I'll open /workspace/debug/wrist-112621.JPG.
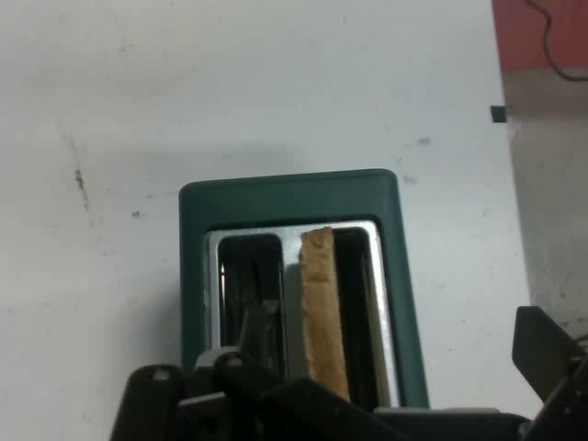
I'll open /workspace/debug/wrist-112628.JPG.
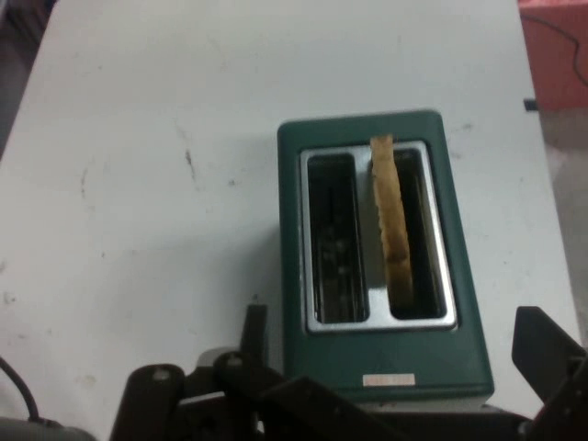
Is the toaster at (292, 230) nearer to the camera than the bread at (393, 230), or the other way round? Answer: The bread
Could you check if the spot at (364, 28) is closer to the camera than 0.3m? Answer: No
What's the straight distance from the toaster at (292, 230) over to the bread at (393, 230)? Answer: 0.086m
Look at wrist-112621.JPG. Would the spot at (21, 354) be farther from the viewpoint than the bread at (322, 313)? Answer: Yes
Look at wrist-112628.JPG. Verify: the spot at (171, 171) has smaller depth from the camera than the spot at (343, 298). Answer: No
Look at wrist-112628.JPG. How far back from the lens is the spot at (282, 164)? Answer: 0.417m
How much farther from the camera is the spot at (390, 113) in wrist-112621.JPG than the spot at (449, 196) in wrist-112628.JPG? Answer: 0.140m
